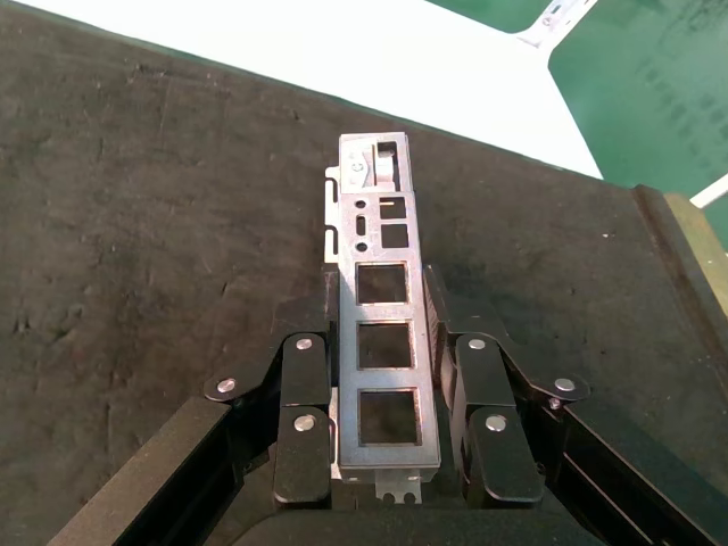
### Would the spot at pixel (67,394) be more than 8 centimeters from the camera in this shot? Write 1 for yes and 0 for no.
1

### depth from camera for the spot at pixel (513,131)
No need to be exact.
approximately 59 centimeters

### At what distance from the camera does the spot at pixel (597,270) appear? No need to be exact.
approximately 30 centimeters

### So is the spot at pixel (379,124) further from the camera than 60 centimeters, would you say? Write 1 for yes and 0 for no.
0

